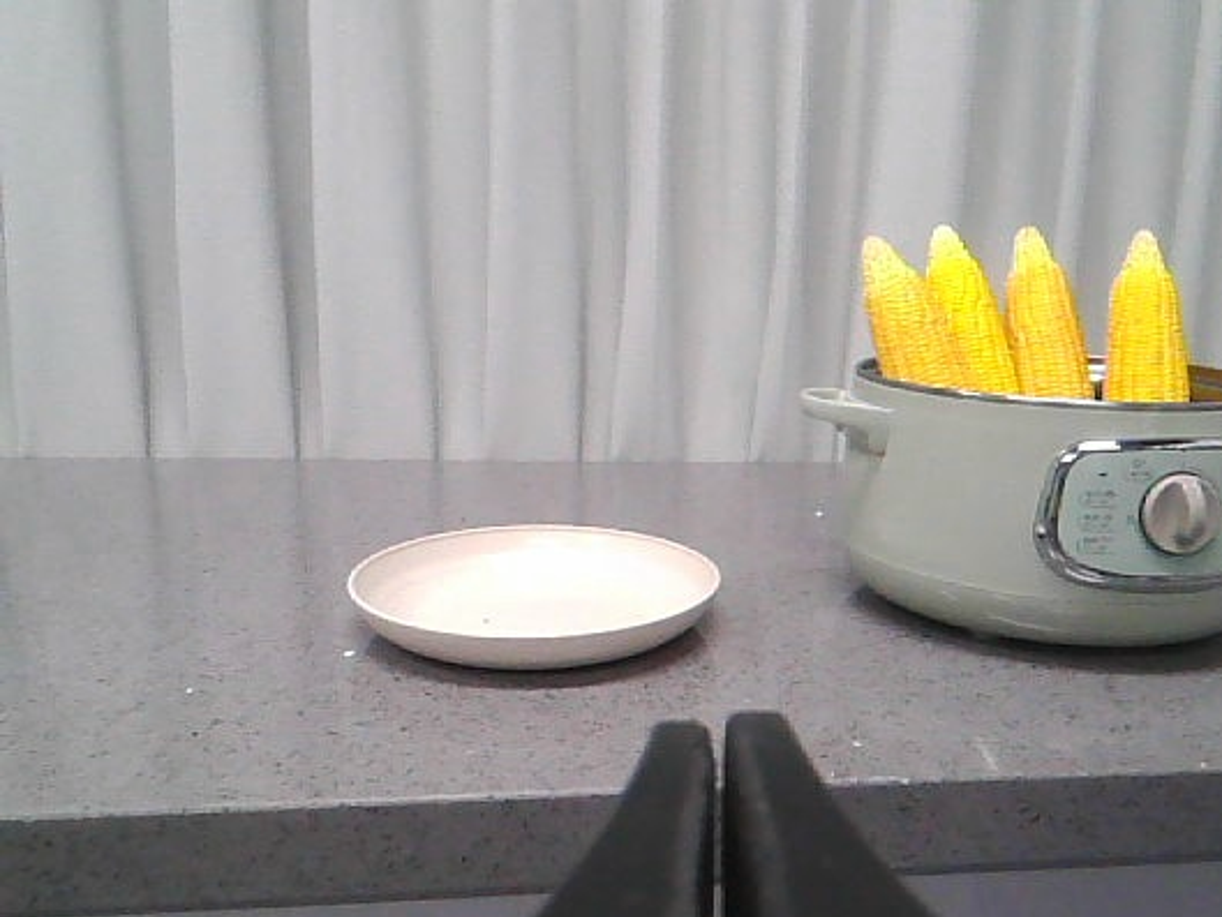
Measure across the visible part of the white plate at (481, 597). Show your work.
Actual size ~ 18.7 cm
Edges: (352, 597), (710, 597)
Apparent size = 710 - 352 = 358 px
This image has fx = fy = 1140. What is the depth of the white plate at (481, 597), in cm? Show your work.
Depth = focal length * actual size / apparent size = 1140 * 18.7 / 358 = 59.5 cm
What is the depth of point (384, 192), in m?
0.975
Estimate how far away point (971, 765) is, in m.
0.469
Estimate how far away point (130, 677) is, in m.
0.534
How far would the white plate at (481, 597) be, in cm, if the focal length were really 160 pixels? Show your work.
Depth = focal length * actual size / apparent size = 160 * 18.7 / 358 = 8.4 cm
